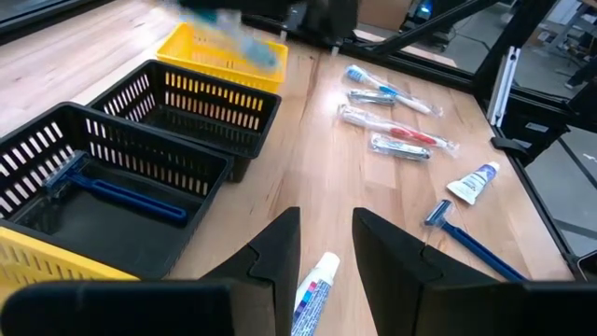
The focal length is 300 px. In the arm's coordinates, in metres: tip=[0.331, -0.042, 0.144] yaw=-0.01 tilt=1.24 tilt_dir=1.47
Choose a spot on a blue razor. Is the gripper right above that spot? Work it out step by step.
Blue razor: at (126, 191)
Going straight down, the gripper lands: below the picture
Error right in the picture ≈ -0.131 m
Error up in the picture ≈ 0.114 m
Picture right, in the arm's axes = (cos(yaw), sin(yaw)) = (cos(-0.01), sin(-0.01)) = (1.000, -0.010)
Picture up, in the arm's axes = (-sin(yaw), cos(yaw)) = (0.010, 1.000)
Move = error right · picture right + error up · picture up = -0.131 · (1.000, -0.010) + 0.114 · (0.010, 1.000) = (-0.130, 0.115) m
Goal = tip + move = (0.331, -0.042) + (-0.130, 0.115) = (0.201, 0.073) m
Distance to move = √((-0.130)² + 0.115²) = 0.174 m
Lined up (within 0.02 m)? 0.174 ≥ 0.02, so no
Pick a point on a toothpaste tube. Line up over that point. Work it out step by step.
Toothpaste tube: at (312, 285)
Going straight down, the gripper lands: below the picture
Error right in the picture ≈ 0.032 m
Error up in the picture ≈ 0.048 m
Picture right, in the arm's axes = (cos(yaw), sin(yaw)) = (cos(-0.01), sin(-0.01)) = (1.000, -0.010)
Picture up, in the arm's axes = (-sin(yaw), cos(yaw)) = (0.010, 1.000)
Move = error right · picture right + error up · picture up = 0.032 · (1.000, -0.010) + 0.048 · (0.010, 1.000) = (0.032, 0.048) m
Goal = tip + move = (0.331, -0.042) + (0.032, 0.048) = (0.363, 0.006) m
Distance to move = √(0.032² + 0.048²) = 0.058 m
Lined up before moving (within 0.02 m)? 0.058 ≥ 0.02, so no
